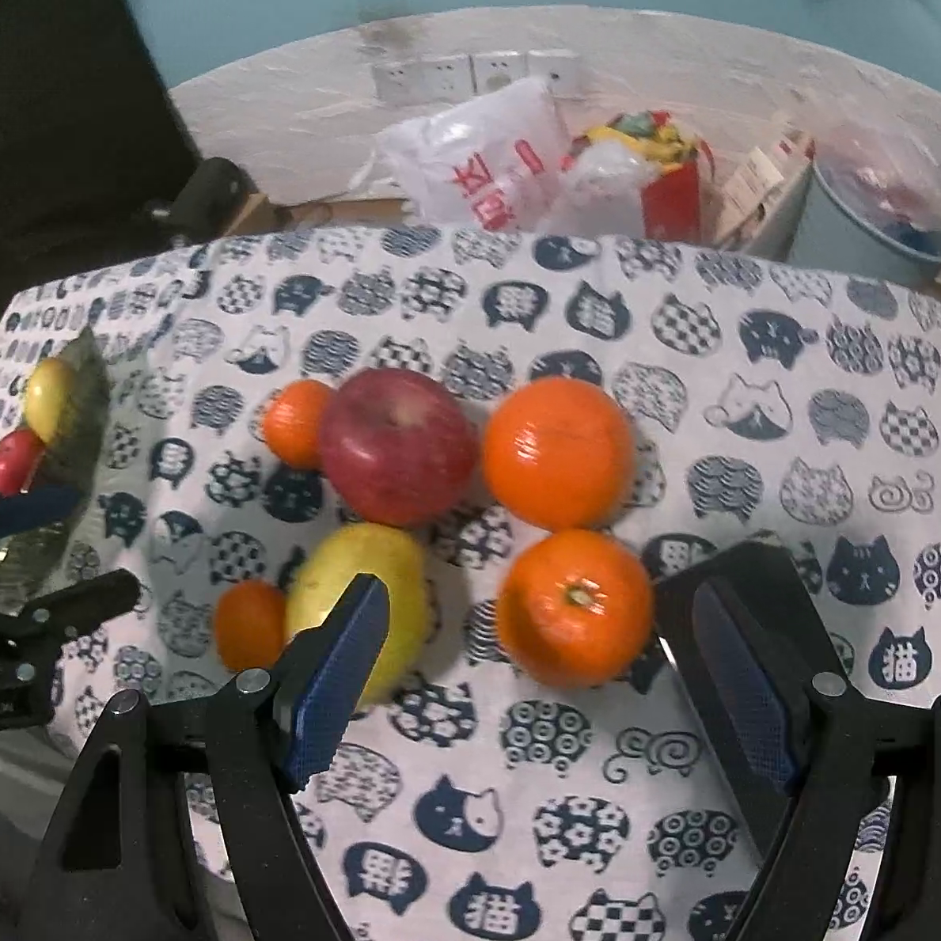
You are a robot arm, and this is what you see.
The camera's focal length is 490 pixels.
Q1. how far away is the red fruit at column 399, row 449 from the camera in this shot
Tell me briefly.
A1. It's 18.8 centimeters away.

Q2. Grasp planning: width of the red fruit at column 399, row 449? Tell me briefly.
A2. Just about 6.3 centimeters.

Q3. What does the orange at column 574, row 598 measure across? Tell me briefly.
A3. Maybe 5.9 centimeters.

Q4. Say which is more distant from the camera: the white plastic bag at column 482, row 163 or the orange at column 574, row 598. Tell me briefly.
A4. The white plastic bag sits farther back.

